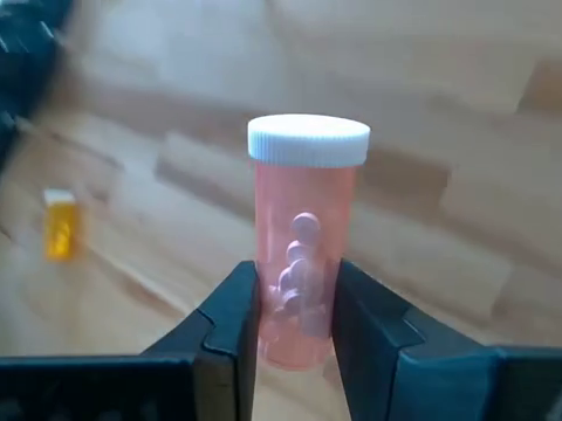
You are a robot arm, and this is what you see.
How far away does the spot at pixel x=403, y=311 sit from the point where this was shot? A rough figure will do. Approximately 75 millimetres.
From where the camera sits, does the salmon bottle at pixel x=303, y=235 lie nearer than the spot at pixel x=185, y=105? Yes.
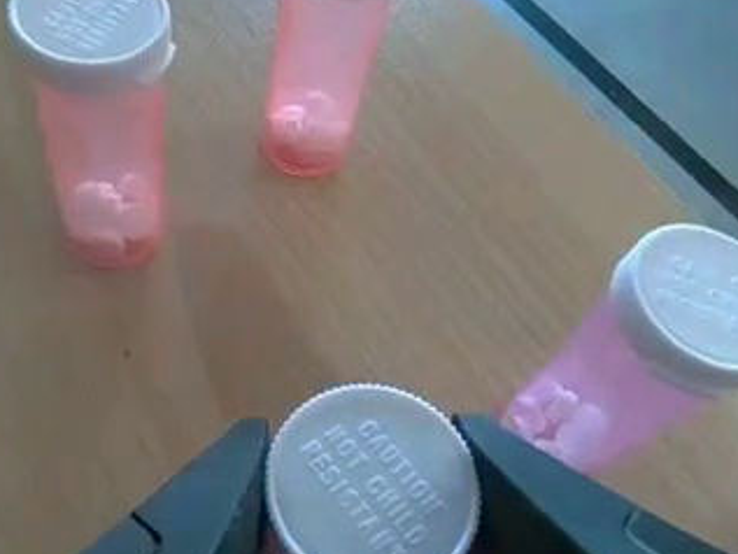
How far away does the spot at pixel x=655, y=199 sit from the point where this was shot? A rough figure will do. Approximately 217 millimetres.
From where the camera sits, does the spot at pixel x=417, y=129 lie nearer than the bottles at pixel x=94, y=108? No.
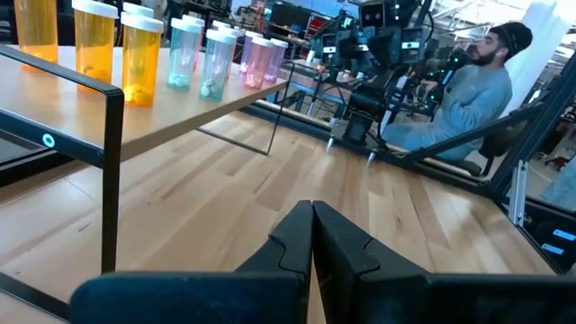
How far away does the orange bottles at pixel x=99, y=49 sit from the point where this was shot? A rough figure will do. Approximately 208 millimetres.
From where the camera sits, does the spot at pixel x=262, y=236 lie nearer than the spot at pixel x=249, y=190? Yes.
